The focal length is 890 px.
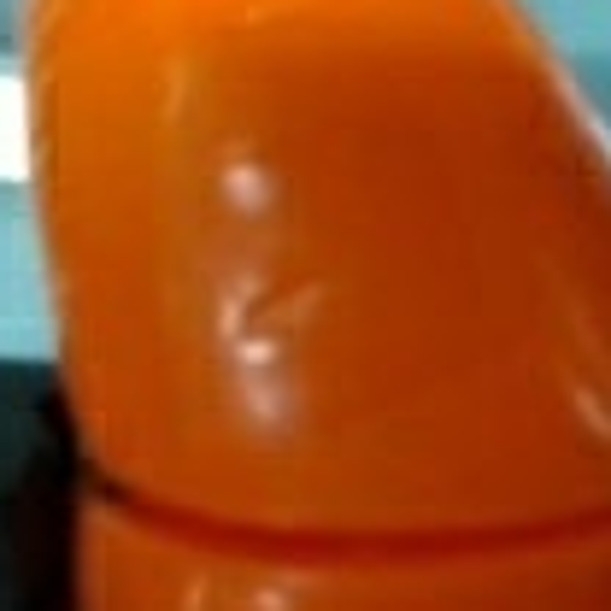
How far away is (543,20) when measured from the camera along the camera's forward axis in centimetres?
23.7

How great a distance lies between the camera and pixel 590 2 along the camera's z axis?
0.234 meters

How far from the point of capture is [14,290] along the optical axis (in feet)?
0.883

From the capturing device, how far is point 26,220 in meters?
0.259

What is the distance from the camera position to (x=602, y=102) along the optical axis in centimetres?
24.2

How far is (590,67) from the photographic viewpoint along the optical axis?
0.239 meters
